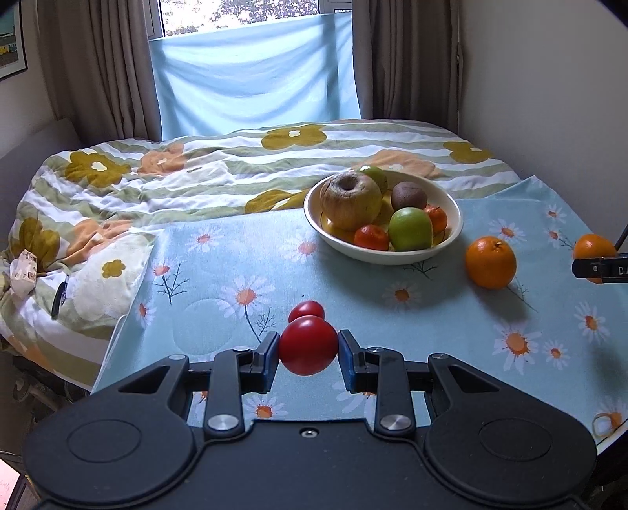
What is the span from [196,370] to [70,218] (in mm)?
1059

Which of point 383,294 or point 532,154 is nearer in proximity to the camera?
point 383,294

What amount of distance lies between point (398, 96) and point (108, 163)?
4.817 feet

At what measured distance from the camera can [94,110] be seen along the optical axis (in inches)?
42.37

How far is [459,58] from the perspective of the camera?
1.036m

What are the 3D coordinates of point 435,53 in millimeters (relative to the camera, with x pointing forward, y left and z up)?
(1101, -658, 1140)

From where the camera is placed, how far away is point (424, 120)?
4.498 ft

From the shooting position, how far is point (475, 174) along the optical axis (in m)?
0.813

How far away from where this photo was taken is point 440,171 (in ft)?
2.781

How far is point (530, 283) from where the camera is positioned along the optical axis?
0.280 m

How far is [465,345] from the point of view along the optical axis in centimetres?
23.8

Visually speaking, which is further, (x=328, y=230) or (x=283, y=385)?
(x=328, y=230)

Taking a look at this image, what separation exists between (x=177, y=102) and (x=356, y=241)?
5.223 feet

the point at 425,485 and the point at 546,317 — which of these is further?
the point at 546,317

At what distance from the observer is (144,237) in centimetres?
72.8

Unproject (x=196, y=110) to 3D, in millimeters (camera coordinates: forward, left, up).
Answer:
(1382, 637, 915)

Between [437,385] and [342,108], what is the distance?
1720 mm
